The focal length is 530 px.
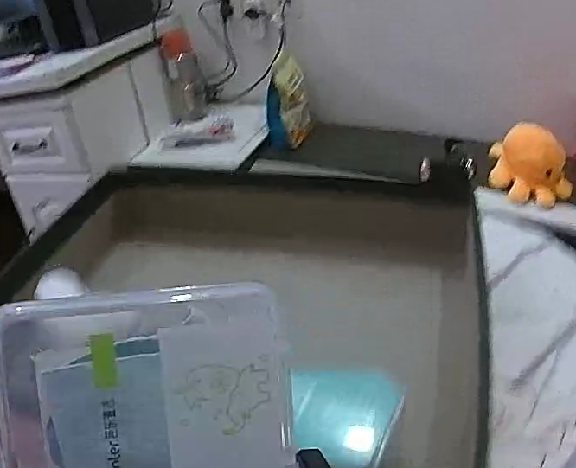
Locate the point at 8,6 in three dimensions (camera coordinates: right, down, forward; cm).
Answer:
(-81.0, -75.6, 140.6)

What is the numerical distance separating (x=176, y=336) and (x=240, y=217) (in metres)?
0.31

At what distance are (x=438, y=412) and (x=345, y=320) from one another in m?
0.09

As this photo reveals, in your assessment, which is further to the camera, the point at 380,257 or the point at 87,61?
the point at 87,61

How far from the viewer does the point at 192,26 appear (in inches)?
56.86

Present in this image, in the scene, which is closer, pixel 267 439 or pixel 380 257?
pixel 267 439

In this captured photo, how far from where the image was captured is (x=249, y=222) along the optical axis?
15.91 inches

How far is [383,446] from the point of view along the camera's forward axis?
197 mm

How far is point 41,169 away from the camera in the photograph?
1.19 metres

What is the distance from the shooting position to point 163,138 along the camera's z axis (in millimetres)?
1377

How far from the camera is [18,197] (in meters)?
1.27

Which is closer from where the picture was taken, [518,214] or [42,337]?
[42,337]

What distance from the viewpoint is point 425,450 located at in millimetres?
233

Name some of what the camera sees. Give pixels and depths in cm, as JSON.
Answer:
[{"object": "orange plush octopus", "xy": [529, 163], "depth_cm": 104.2}, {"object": "teal box", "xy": [346, 412], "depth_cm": 21.4}, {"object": "dark-rimmed grey tray", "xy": [480, 338], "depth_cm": 23.8}]

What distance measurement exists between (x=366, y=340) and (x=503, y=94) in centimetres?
118.1

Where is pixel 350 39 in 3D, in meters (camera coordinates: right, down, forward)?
(0.186, -0.511, 1.344)

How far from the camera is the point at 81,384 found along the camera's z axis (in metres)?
0.08

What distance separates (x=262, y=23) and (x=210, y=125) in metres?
0.32
